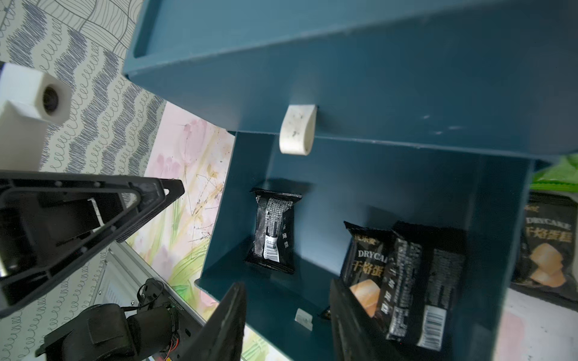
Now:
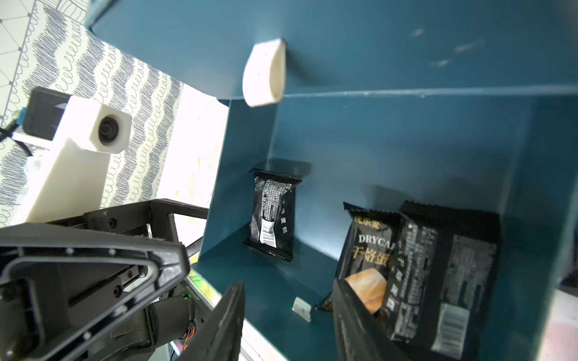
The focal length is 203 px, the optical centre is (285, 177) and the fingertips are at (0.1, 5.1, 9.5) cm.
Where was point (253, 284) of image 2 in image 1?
[256, 298]
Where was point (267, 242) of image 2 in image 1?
[270, 258]
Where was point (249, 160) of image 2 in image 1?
[249, 179]
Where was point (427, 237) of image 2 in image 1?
[414, 251]
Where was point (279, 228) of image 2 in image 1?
[281, 243]
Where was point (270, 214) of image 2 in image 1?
[274, 230]
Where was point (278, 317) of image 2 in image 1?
[282, 327]
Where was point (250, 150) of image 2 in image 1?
[251, 170]
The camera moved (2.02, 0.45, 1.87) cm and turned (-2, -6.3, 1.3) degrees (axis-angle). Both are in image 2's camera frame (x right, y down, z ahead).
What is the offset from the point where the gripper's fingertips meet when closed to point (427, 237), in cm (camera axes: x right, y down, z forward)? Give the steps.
In image 1: (414, 251)
Lens distortion: small, but non-square pixels can throw off triangulation
Depth by eye ≈ 10.5 cm
Right of the camera ≈ 7.4 cm
Down from the camera ≈ 2.9 cm
Offset = (right, down, depth) - fingertips = (7.4, 2.9, 10.5) - (0.1, 5.1, 9.5) = (7.3, -2.2, 1.0) cm
If I closed now, would that point be between the fingertips? no
